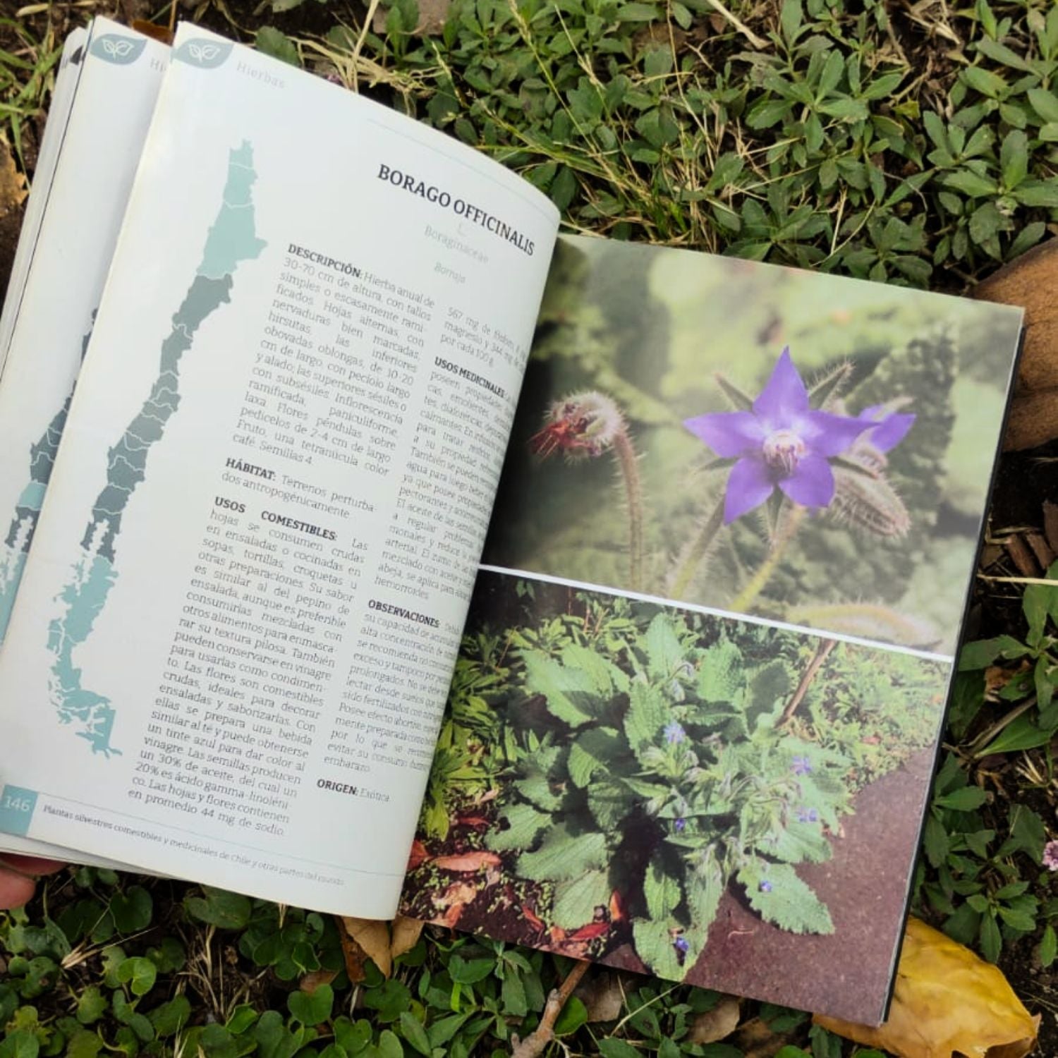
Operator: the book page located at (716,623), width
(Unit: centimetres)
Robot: 14.5 centimetres.
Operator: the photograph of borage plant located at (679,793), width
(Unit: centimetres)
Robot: 14.6 centimetres.
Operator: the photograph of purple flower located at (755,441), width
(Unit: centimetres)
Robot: 14.4 centimetres.
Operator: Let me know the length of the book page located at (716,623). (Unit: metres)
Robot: 0.216 metres.
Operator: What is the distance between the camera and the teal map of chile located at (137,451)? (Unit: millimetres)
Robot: 465 millimetres.
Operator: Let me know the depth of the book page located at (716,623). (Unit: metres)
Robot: 0.505 metres.
